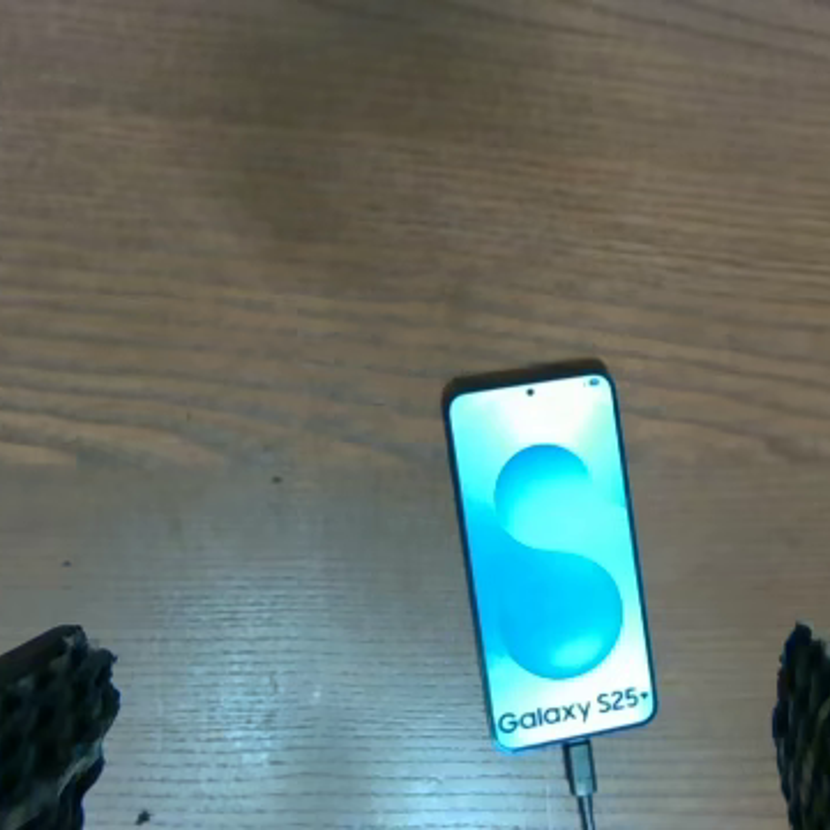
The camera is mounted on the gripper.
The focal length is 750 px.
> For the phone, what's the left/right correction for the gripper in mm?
right by 40
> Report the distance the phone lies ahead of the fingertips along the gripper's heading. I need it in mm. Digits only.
198
